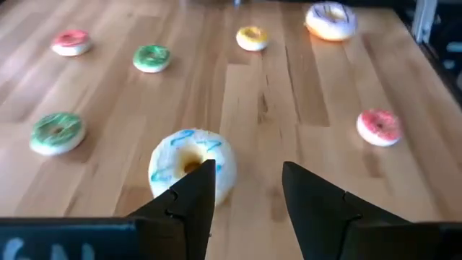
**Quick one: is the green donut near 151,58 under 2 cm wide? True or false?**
false

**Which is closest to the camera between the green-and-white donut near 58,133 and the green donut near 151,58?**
the green-and-white donut

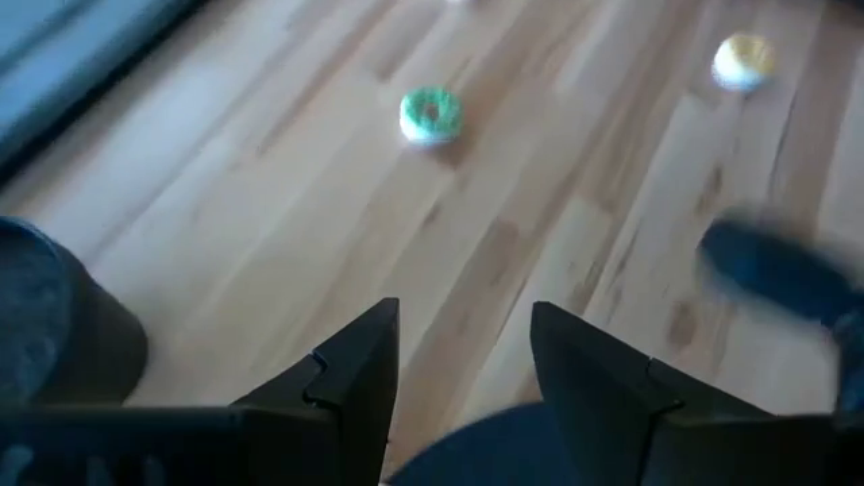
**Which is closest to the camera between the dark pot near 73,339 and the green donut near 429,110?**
the dark pot

